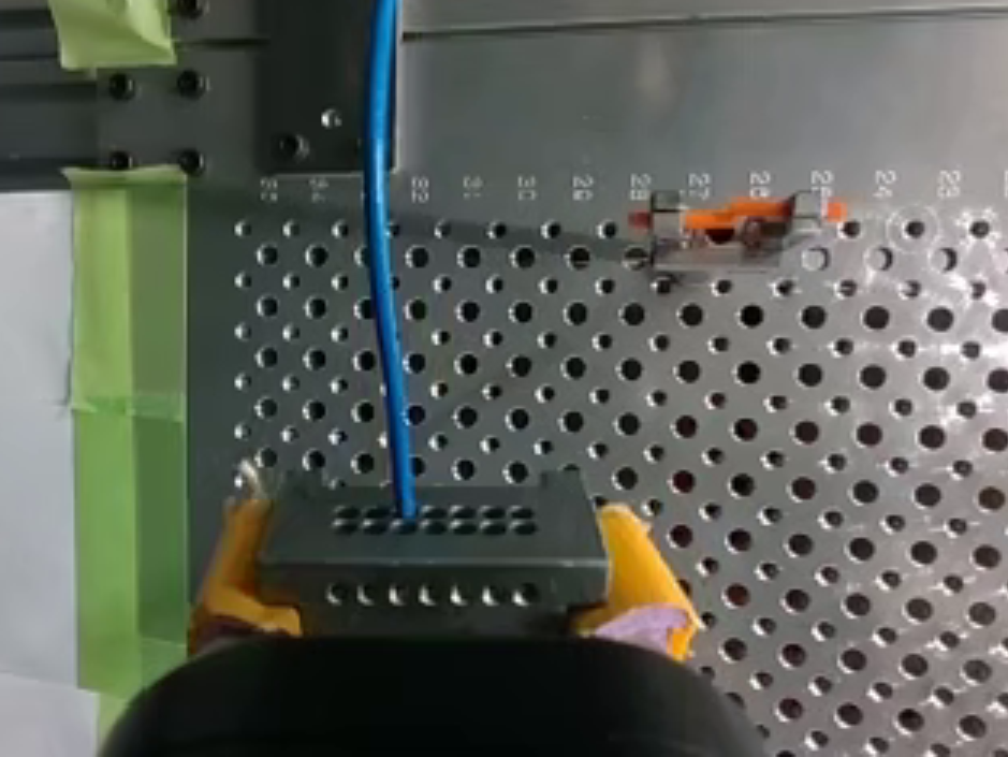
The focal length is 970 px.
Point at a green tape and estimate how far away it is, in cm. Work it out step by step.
Location: (111, 27)
Endpoints: (59, 28), (168, 19)
Span in pixels = sqrt((168 - 59)**2 + (28 - 19)**2) = 109 px
Physical span ~ 4.6 cm
Depth = focal length * physical span / span in pixels = 970 * 4.6 / 109 = 40.9 cm
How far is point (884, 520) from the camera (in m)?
0.337
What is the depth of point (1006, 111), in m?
0.317
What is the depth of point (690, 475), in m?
0.353
